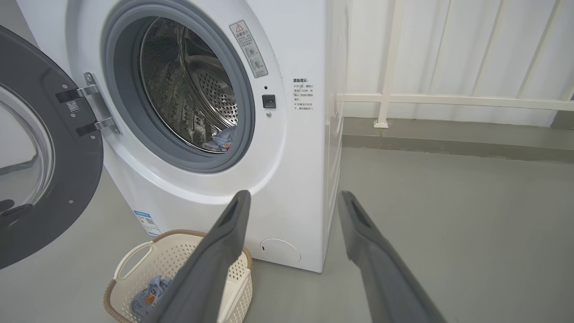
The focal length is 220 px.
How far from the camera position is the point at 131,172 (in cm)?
55.0

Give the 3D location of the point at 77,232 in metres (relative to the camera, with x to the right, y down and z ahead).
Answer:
(-0.754, 0.264, 0.773)

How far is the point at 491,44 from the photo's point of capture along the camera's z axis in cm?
86.1

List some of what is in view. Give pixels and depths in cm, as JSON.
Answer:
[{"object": "white railing", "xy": [449, 99], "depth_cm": 99.4}]

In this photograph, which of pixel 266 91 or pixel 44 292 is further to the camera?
pixel 44 292

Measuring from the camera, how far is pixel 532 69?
84.6 cm

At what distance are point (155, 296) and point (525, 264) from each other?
2.990ft

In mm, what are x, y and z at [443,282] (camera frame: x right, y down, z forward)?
(381, 299, 524)

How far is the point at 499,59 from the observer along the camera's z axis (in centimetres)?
89.8

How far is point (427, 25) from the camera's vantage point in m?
0.933

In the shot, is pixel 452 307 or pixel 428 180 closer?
pixel 452 307

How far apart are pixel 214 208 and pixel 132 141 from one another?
24.8 cm

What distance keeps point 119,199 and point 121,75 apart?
69.9 centimetres

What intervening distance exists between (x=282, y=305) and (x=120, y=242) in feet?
1.898

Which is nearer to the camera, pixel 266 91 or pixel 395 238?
pixel 266 91

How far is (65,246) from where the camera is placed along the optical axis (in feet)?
2.360

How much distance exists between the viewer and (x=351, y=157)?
1.077 meters

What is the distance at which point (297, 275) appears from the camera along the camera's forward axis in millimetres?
574
